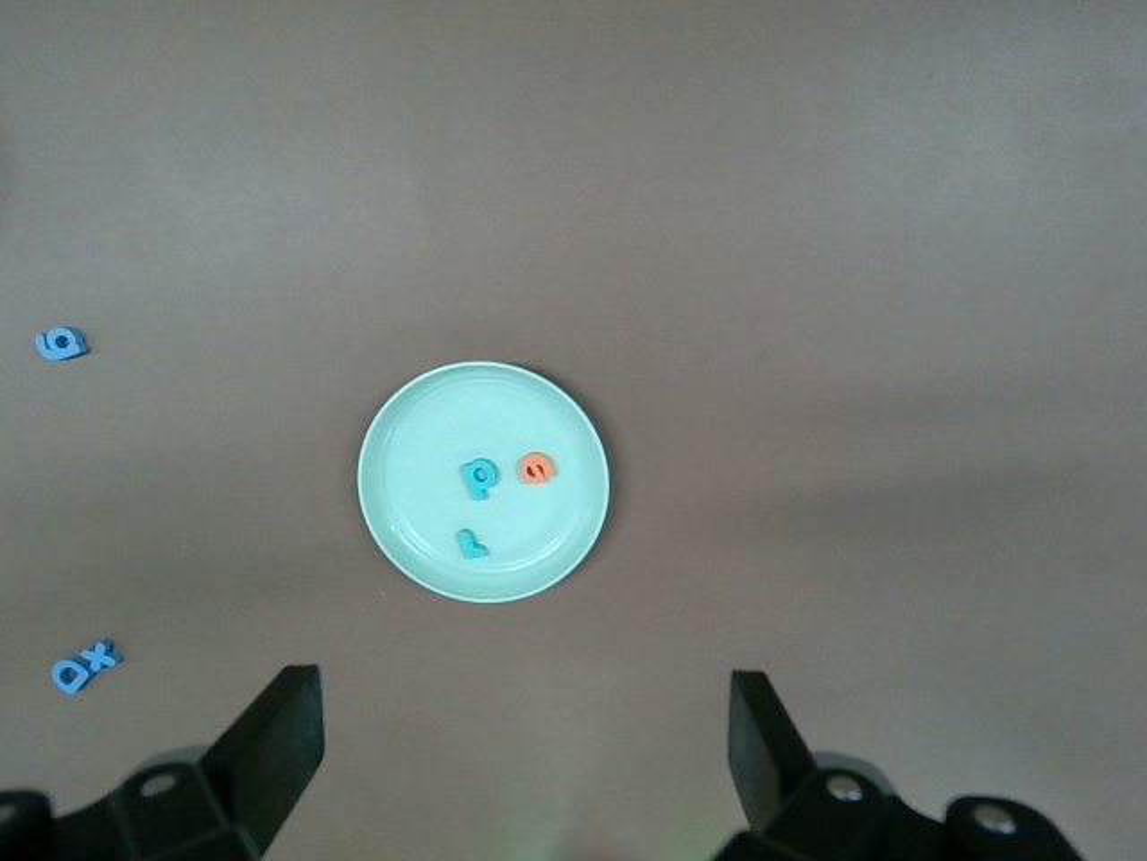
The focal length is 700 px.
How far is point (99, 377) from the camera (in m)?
0.561
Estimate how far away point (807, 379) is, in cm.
54.7
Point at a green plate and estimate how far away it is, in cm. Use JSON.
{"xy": [422, 467], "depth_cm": 56.6}
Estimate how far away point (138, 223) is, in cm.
53.1
